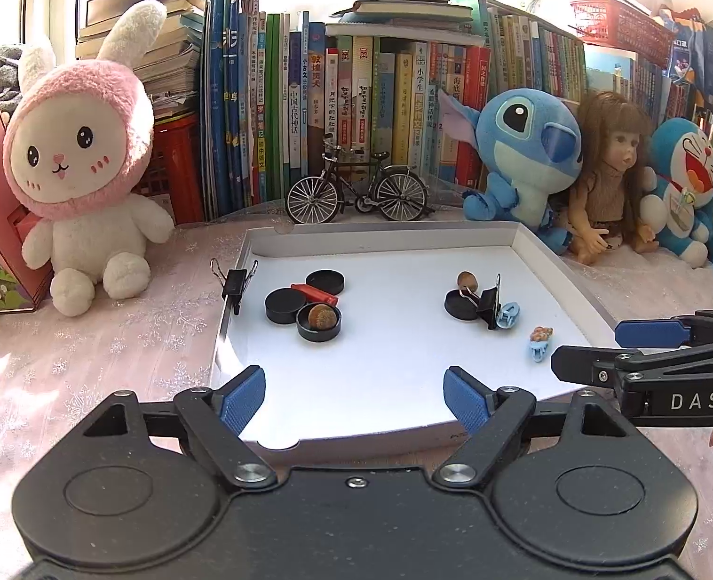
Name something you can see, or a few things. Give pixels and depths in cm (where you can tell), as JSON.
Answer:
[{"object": "nut", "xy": [467, 280], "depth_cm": 30.1}, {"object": "red tube", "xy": [314, 294], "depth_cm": 28.2}, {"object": "Doraemon plush", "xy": [688, 187]}, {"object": "toy bicycle", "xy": [357, 189], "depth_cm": 43.9}, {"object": "binder clip", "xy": [489, 303], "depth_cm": 27.1}, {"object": "black lid", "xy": [459, 303], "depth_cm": 28.3}]

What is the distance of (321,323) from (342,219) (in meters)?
0.20

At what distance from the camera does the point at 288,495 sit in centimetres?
5.4

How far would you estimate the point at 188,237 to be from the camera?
1.220ft

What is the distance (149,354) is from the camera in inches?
9.17

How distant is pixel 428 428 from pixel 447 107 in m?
0.38

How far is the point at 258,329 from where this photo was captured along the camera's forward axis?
261 mm

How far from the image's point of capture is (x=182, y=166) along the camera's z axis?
0.35 m

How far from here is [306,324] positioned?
10.31 inches

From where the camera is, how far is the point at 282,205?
425mm

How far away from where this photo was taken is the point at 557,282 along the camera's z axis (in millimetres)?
306

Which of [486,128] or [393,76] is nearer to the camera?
[486,128]

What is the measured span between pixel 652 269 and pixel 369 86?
46.1cm

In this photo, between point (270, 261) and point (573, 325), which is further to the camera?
point (270, 261)

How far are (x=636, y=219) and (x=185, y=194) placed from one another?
624mm

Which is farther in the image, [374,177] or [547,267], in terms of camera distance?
[374,177]

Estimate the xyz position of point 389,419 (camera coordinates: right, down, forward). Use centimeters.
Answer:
(2.0, 8.0, 20.7)

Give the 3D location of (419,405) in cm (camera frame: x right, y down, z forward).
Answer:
(4.1, 7.4, 21.6)
